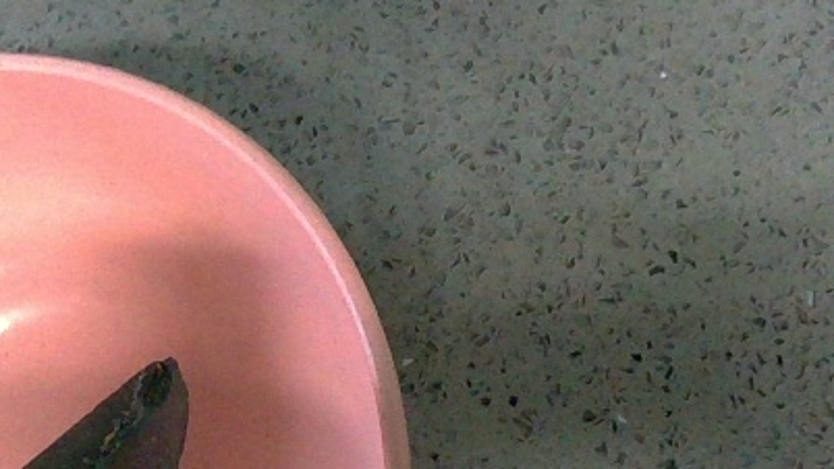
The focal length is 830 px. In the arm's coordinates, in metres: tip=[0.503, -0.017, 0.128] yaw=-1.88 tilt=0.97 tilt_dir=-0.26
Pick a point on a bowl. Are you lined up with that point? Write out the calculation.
Bowl: pixel (1, 233)
Where the gripper would land, going straight down: (485, 455)
Offset right in the image ≈ -0.095 m
Offset up in the image ≈ 0.038 m
Image right, in the arm's axes = (cos(yaw), sin(yaw)) = (cos(-1.88), sin(-1.88)) = (-0.304, -0.953)
Image up, in the arm's axes = (-sin(yaw), cos(yaw)) = (0.953, -0.304)
Move = offset right × image right + offset up × image up = -0.095 × (-0.304, -0.953) + 0.038 × (0.953, -0.304) = (0.065, 0.079) m
Target = tip + move = (0.503, -0.017) + (0.065, 0.079) = (0.568, 0.062) m
Distance to move = √(0.065² + 0.079²) = 0.102 m
Lined up (within 0.02 m)? 0.102 ≥ 0.02, so no
